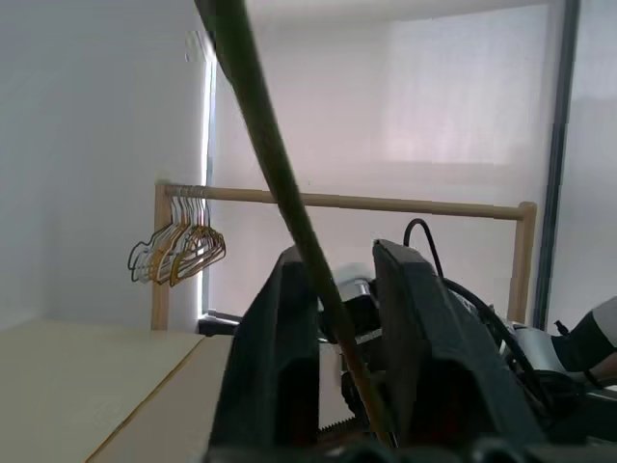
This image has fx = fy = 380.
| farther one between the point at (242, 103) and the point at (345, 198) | point at (345, 198) |
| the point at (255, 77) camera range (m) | 0.063 |
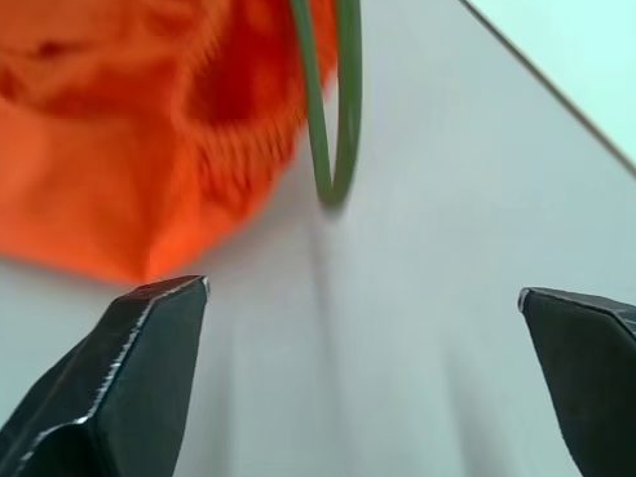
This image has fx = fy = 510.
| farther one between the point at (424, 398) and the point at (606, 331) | point at (424, 398) |
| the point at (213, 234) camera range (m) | 0.159 |
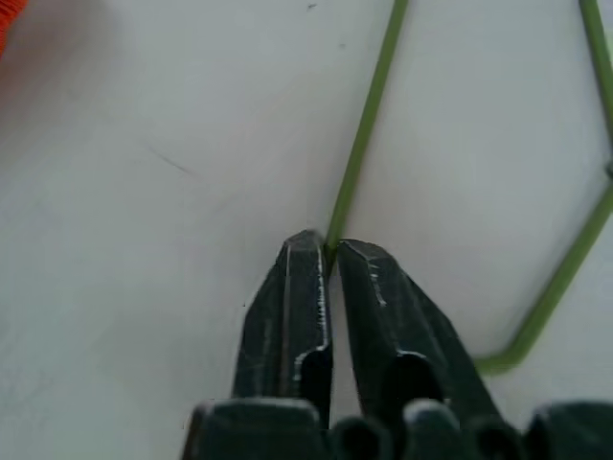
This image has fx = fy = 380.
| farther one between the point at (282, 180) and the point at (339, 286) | point at (282, 180) |
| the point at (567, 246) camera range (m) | 0.105 |
